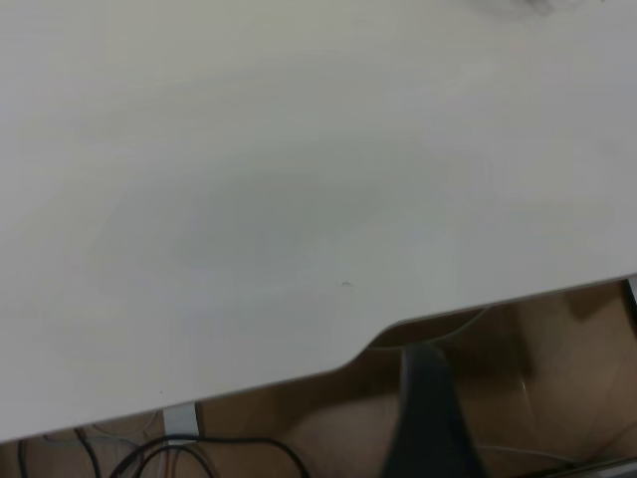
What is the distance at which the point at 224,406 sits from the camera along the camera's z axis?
1.29m

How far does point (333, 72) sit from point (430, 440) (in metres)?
0.47

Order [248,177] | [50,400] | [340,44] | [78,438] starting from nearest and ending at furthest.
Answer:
[50,400] < [248,177] < [340,44] < [78,438]

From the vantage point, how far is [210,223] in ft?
1.60

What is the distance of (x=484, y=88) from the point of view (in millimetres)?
526

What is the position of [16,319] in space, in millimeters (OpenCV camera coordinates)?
(-233, 55, 465)

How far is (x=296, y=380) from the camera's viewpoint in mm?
457

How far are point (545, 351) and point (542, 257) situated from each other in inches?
37.51

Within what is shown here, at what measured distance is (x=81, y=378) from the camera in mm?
452

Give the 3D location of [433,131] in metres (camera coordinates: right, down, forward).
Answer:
(0.091, -0.096, 0.514)

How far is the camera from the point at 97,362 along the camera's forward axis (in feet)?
1.49

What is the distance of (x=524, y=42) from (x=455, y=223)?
18.3 cm

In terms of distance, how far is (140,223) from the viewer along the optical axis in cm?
48.8

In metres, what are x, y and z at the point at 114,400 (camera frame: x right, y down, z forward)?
(-0.153, 0.113, 0.448)

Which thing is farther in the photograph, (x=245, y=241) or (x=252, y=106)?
(x=252, y=106)

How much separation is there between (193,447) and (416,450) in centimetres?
126.9

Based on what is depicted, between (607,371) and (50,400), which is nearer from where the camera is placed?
(50,400)

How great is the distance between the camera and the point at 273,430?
1275mm

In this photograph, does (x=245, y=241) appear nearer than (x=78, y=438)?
Yes

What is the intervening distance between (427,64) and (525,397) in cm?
98.8

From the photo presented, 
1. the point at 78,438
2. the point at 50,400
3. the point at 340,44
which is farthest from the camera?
the point at 78,438

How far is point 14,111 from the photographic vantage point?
0.52 metres

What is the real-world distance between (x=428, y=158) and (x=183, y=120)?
0.21m
